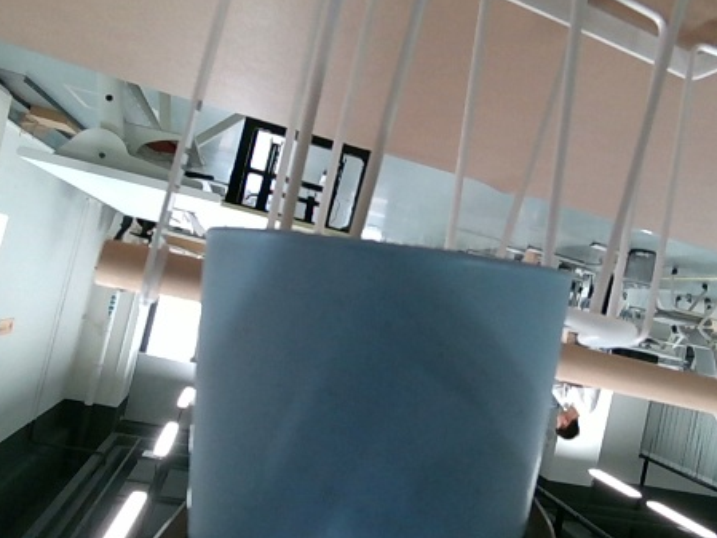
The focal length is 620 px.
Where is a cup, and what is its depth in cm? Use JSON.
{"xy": [368, 450], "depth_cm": 10.0}
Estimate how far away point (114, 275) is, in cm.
16.9
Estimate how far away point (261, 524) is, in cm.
10.5
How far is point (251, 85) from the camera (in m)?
0.53
